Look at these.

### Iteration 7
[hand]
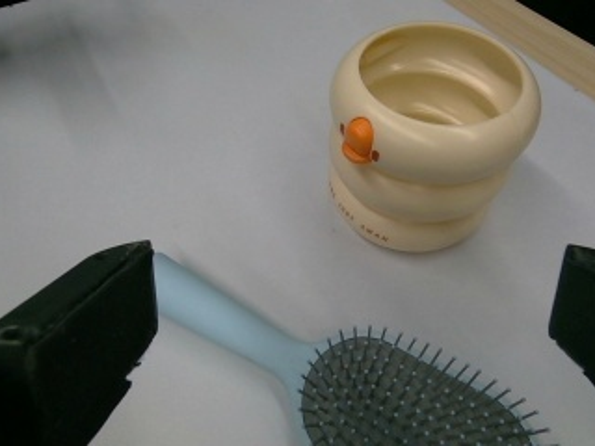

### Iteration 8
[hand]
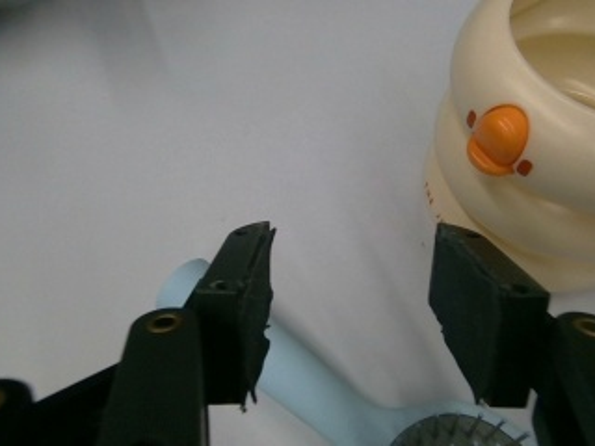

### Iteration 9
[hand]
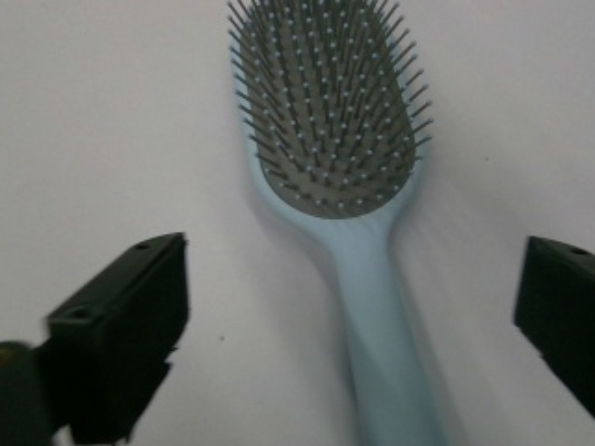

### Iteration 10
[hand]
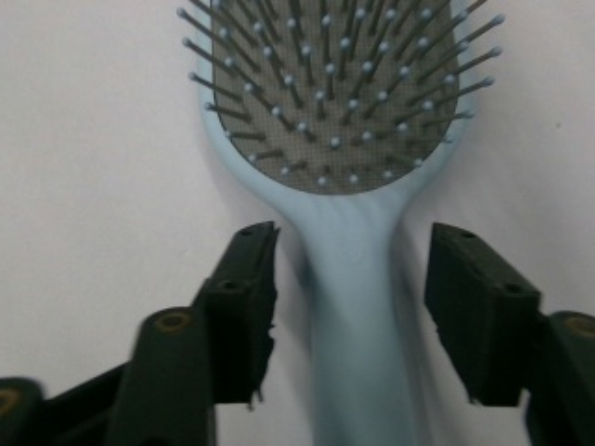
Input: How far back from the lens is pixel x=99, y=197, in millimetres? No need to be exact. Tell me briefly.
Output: Maybe 121mm.
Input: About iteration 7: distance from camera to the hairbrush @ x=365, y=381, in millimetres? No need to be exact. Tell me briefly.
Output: I'd estimate 188mm.
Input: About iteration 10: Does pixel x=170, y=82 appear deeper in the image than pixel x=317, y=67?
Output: Yes
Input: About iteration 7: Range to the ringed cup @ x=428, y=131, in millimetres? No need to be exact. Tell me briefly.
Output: About 175mm.
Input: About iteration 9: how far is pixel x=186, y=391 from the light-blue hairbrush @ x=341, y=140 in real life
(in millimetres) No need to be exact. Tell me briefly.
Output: approx 114mm
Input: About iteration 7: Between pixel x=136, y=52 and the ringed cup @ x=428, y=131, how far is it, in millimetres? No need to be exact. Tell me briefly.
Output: Somewhere around 317mm.
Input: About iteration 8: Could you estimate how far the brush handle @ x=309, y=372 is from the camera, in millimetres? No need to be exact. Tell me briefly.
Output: Estimated at 160mm.
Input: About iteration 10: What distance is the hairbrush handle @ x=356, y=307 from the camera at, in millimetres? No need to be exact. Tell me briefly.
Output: 84mm, roughly.
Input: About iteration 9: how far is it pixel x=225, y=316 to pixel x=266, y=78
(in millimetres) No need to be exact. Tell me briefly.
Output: Around 97mm, point to point.
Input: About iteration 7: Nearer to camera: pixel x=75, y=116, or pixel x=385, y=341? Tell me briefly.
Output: The closer one is pixel x=385, y=341.
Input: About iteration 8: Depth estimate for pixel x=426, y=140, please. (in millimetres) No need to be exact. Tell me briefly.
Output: About 224mm.
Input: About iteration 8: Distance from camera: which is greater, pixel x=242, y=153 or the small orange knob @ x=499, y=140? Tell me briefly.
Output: Pixel x=242, y=153, I'd say.
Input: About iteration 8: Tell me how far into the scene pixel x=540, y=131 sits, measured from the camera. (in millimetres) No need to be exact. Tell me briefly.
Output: Approximately 108mm.
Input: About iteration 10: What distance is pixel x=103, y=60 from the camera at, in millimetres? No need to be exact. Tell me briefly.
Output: The depth is 124mm.
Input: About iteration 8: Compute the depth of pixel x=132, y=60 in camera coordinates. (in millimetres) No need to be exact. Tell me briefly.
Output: I'd say 289mm.
